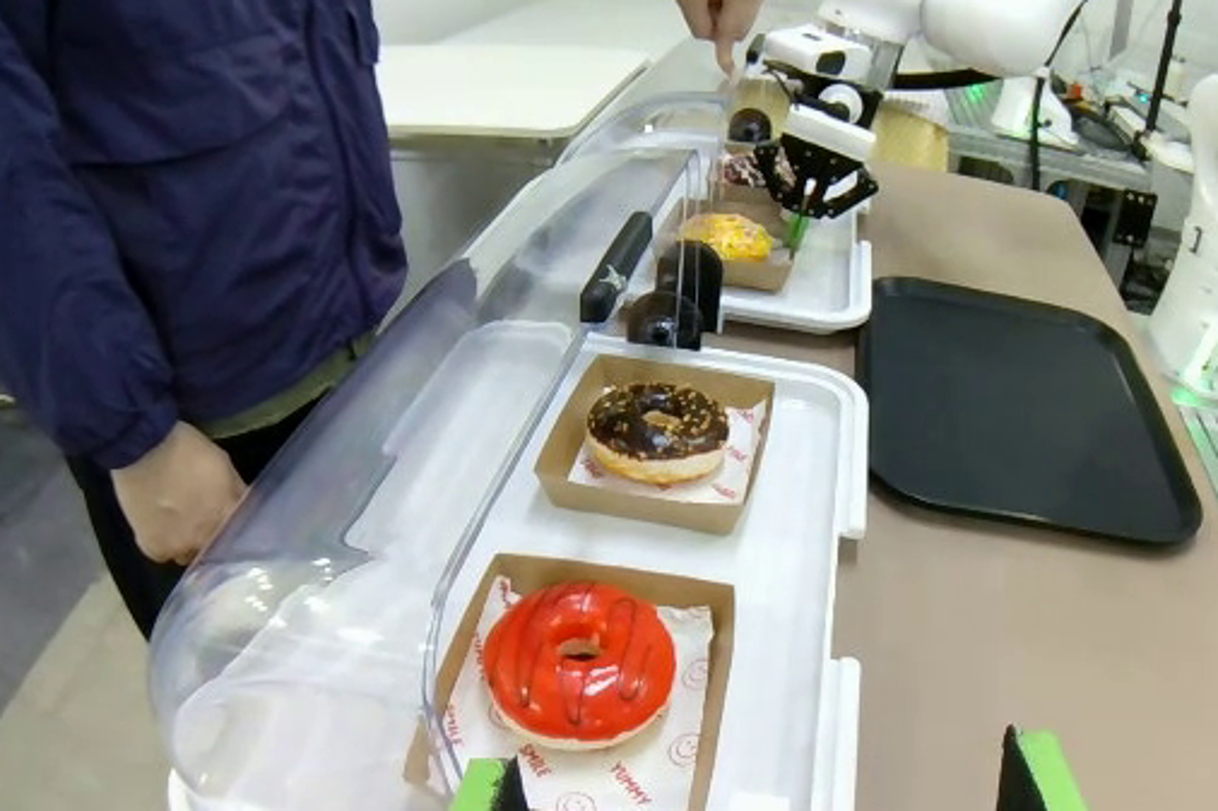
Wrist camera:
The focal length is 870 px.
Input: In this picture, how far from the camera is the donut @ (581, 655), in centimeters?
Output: 41.4
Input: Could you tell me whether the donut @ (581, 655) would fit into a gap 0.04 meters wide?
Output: No.
